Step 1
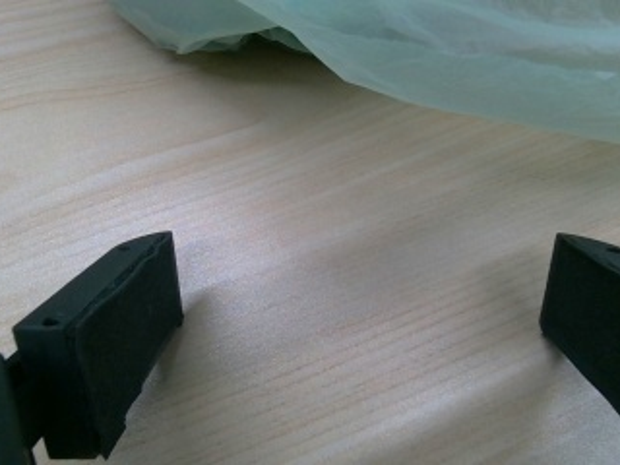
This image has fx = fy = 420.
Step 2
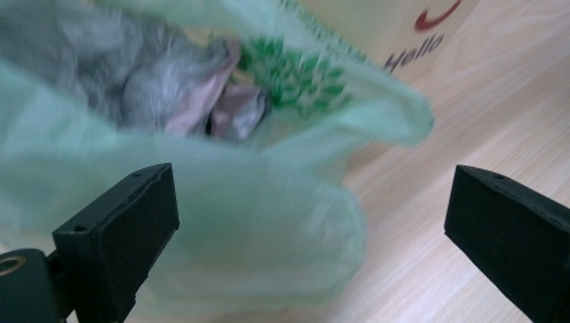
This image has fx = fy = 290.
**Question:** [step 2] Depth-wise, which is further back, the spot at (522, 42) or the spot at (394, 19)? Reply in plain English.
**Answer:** When the spot at (522, 42) and the spot at (394, 19) are compared by camera distance, the farther is the spot at (522, 42).

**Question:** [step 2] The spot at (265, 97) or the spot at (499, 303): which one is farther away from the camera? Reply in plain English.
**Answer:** When the spot at (265, 97) and the spot at (499, 303) are compared by camera distance, the farther is the spot at (499, 303).

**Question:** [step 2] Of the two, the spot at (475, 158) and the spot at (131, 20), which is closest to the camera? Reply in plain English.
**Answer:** Of the spot at (475, 158) and the spot at (131, 20), the shallower in depth is the spot at (131, 20).

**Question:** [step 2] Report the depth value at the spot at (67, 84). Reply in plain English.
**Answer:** The spot at (67, 84) appears at a camera distance of 14.7 centimetres.

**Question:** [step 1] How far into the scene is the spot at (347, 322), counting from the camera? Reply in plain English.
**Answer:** The camera sees the spot at (347, 322) at a depth of 10.3 centimetres.

